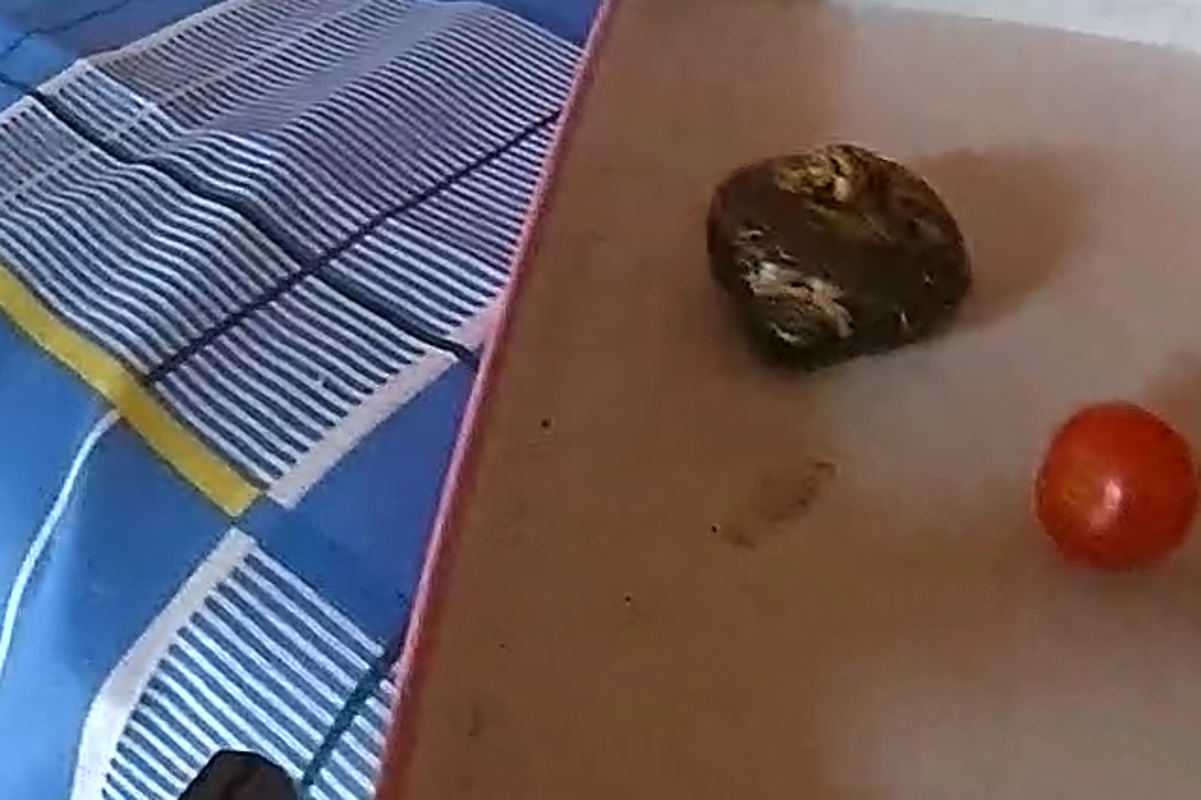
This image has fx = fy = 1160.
Operator: If rows were numbered upward starting from the bottom edge, which of the red tomato at <1117, 487> or the dark brown lumpy fruit at <837, 278> would be in a lower-numbered row?
Robot: the red tomato
Operator: Reading the objects left to right like words in a sentence, does the red tomato at <1117, 487> come before or after the dark brown lumpy fruit at <837, 278>?
Robot: after
Operator: A sideways reach starts at the red tomato at <1117, 487> and ends at the dark brown lumpy fruit at <837, 278>. Which image direction is that, left or right?
Robot: left
